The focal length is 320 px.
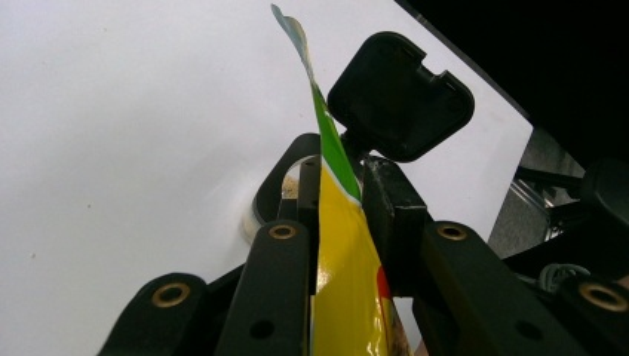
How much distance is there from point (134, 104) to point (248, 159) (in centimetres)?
10.4

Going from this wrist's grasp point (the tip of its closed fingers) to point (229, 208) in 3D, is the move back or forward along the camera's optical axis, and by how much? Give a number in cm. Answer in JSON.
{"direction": "forward", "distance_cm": 15.7}

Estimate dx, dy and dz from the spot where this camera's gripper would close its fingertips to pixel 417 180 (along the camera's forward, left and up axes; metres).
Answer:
(0.234, -0.101, 0.000)

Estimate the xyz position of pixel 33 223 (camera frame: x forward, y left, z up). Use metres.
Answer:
(0.220, 0.193, -0.031)

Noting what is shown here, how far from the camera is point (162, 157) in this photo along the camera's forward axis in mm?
262

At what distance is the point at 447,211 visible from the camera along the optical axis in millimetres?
346

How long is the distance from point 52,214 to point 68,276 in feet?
0.150

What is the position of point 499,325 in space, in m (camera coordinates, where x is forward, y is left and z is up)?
(0.051, -0.029, -0.023)

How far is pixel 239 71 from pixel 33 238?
0.686 feet

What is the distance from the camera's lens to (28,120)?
9.37 inches

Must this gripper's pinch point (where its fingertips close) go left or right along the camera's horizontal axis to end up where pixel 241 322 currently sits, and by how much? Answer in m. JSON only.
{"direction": "left", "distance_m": 0.022}

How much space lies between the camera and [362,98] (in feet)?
0.654

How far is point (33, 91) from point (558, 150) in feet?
5.857

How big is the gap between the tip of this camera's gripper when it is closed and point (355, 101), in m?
0.106

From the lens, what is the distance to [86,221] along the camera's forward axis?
0.231m

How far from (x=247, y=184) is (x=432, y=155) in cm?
21.1

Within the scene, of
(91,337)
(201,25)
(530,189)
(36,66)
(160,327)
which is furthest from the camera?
(530,189)

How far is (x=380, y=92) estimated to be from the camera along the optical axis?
0.627 feet

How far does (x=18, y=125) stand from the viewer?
0.770 feet

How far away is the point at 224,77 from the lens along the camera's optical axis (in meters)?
0.305

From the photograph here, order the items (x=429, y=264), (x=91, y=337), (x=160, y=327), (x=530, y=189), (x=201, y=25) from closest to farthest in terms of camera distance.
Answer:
(x=160, y=327)
(x=429, y=264)
(x=91, y=337)
(x=201, y=25)
(x=530, y=189)

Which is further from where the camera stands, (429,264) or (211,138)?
(211,138)

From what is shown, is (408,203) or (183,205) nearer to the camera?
(408,203)

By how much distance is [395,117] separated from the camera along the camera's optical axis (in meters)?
0.199

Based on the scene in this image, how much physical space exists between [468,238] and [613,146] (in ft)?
4.951

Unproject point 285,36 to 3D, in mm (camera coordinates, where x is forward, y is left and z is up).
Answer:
(344, 31, 152)

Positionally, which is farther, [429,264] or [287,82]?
[287,82]
